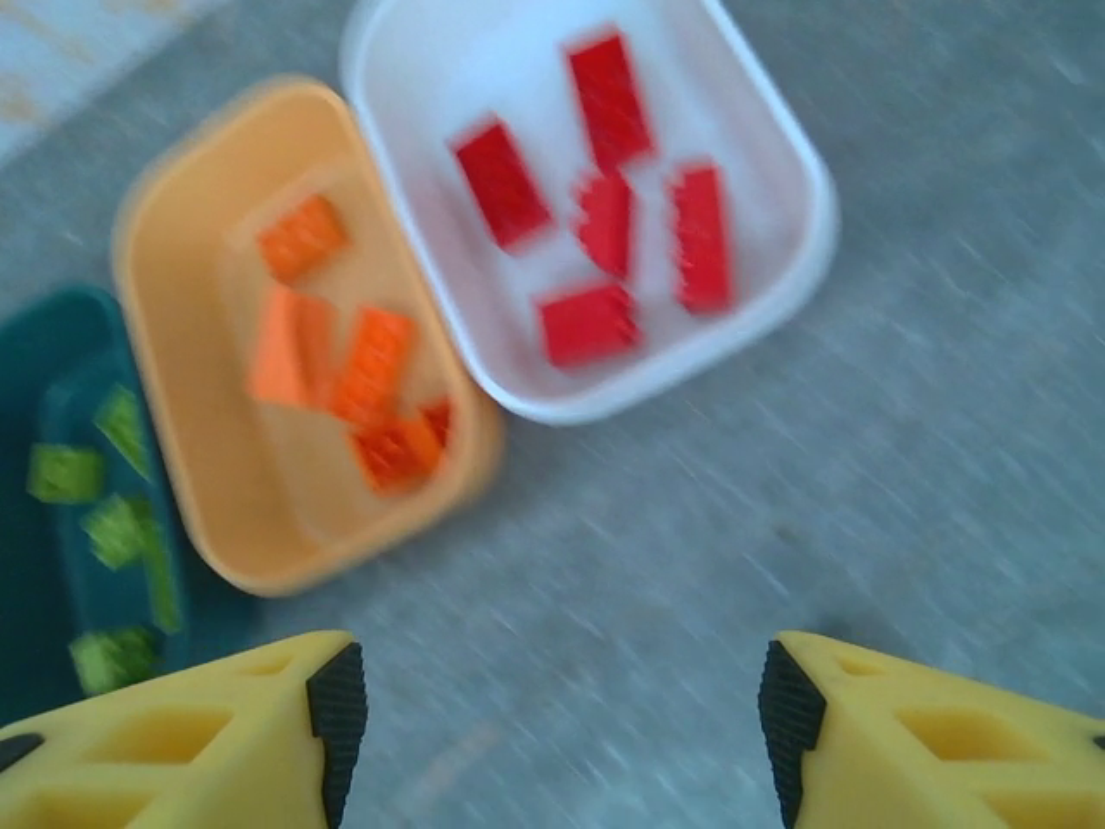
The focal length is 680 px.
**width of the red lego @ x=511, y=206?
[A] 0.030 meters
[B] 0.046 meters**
A

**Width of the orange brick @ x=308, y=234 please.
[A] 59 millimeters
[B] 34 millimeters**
B

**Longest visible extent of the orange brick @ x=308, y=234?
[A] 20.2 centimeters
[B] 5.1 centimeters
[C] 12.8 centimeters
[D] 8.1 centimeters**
B

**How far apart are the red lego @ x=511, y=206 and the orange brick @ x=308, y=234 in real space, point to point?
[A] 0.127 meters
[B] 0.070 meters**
A

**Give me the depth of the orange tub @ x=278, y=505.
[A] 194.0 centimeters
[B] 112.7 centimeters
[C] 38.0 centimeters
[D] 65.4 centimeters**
C

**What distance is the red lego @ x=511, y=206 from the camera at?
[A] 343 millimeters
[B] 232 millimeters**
A

